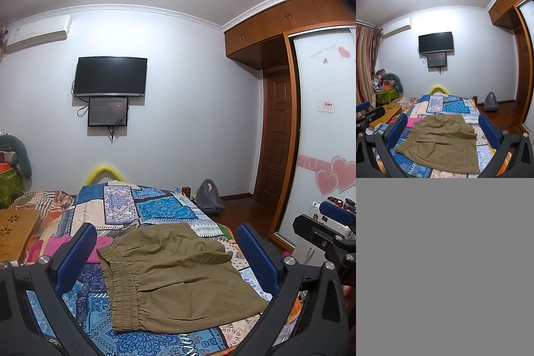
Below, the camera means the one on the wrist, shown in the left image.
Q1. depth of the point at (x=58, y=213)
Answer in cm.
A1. 86.9 centimeters

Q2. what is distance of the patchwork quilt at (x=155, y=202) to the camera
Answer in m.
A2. 0.882 meters

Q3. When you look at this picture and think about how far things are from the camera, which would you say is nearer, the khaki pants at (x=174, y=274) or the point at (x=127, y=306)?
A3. The point at (x=127, y=306)

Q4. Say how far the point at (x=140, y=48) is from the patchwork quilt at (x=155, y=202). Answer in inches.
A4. 65.0 inches

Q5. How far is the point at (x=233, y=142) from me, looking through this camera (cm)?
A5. 218.7 centimeters

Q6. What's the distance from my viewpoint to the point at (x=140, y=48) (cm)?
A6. 140.6 centimeters

